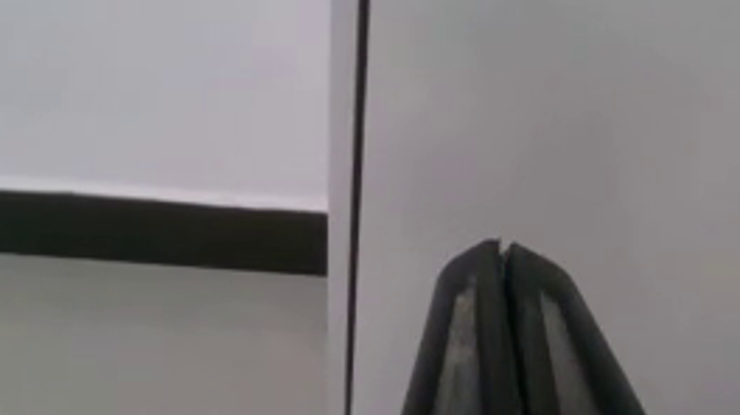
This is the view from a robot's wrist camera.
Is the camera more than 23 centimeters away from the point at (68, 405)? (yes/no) Yes
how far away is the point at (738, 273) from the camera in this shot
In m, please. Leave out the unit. 0.31
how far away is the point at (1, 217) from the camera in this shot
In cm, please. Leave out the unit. 59
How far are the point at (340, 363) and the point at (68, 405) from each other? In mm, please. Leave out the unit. 258
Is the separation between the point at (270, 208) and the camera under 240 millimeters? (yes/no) No
